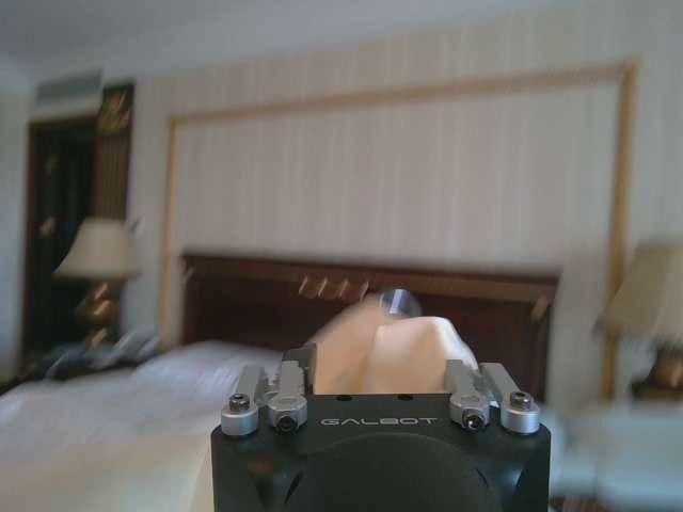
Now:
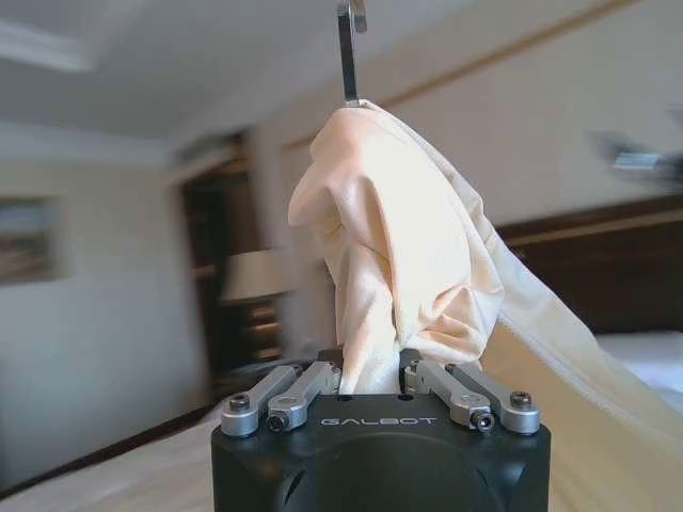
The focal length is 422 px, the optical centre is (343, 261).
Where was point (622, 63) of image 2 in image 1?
[449, 131]
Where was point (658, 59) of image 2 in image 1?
[474, 137]
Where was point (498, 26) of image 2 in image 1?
[358, 60]
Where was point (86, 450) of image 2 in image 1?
out of view
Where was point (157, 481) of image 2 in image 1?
out of view
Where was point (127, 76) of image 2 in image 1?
out of view
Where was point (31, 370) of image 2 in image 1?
out of view
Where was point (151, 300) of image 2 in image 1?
out of view
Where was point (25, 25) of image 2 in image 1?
out of view
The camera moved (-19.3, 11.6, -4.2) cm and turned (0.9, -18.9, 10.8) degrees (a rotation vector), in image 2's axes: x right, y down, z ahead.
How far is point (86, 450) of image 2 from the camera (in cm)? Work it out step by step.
Match in image 1: out of view, so can't triangulate
Estimated depth ≈ 298.7 cm
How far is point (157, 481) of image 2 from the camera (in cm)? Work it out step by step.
Match in image 1: out of view, so can't triangulate
Estimated depth ≈ 116.2 cm
